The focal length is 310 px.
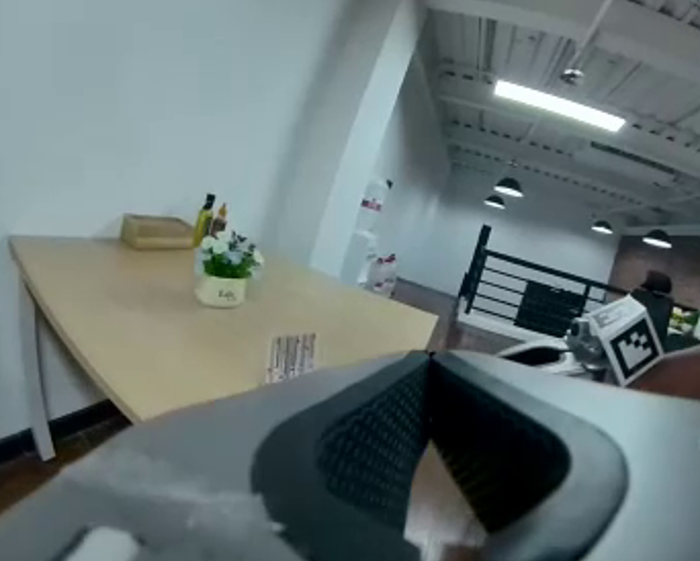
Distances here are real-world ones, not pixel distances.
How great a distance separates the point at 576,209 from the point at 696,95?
8.347 ft

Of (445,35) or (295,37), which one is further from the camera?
(445,35)

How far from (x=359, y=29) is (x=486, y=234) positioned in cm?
318.4

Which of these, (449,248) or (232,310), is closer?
(232,310)

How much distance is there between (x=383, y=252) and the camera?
3791 mm

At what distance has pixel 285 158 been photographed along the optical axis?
152.9 cm

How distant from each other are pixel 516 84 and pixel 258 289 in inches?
86.73

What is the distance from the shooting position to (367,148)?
5.834 ft

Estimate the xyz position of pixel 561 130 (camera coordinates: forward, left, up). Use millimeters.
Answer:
(2726, -2430, 1644)

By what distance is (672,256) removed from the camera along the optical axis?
10.946 feet

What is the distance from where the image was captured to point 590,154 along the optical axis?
9.932 ft

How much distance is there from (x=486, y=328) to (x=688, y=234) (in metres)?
3.716

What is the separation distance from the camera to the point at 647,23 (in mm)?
902

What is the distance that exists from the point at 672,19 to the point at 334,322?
104.36 inches

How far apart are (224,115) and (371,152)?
101.1 cm

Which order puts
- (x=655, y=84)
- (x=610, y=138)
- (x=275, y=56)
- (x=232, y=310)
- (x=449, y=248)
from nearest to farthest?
1. (x=232, y=310)
2. (x=275, y=56)
3. (x=655, y=84)
4. (x=610, y=138)
5. (x=449, y=248)

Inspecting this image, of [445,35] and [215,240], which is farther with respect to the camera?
[445,35]

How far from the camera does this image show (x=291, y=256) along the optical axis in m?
1.757

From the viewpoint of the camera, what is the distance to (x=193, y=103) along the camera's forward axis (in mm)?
948

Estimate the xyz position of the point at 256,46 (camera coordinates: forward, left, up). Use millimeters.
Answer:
(1014, 422, 900)

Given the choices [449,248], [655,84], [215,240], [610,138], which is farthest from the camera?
[449,248]

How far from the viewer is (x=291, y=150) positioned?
153.7 centimetres

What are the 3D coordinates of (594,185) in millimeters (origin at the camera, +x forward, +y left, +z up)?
(3417, -3482, 1196)
